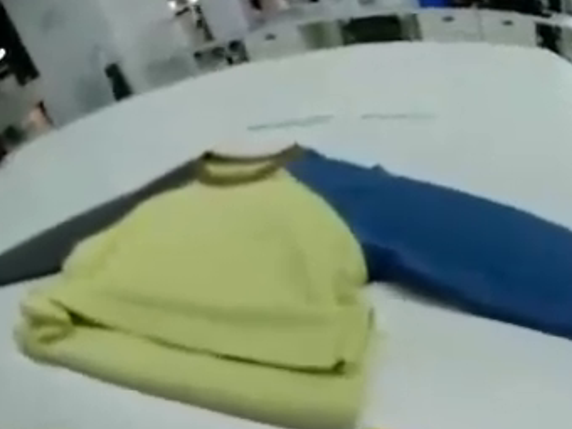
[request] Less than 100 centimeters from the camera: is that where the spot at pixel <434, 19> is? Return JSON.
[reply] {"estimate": false}
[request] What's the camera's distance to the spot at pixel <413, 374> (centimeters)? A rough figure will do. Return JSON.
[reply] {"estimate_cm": 17}
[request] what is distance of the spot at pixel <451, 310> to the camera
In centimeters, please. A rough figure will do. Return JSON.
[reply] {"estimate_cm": 20}
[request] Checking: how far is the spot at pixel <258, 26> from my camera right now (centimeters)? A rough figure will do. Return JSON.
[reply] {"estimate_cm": 230}
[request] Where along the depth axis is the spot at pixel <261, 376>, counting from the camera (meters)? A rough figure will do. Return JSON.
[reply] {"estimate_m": 0.19}
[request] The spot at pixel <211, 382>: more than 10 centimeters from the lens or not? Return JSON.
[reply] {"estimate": true}
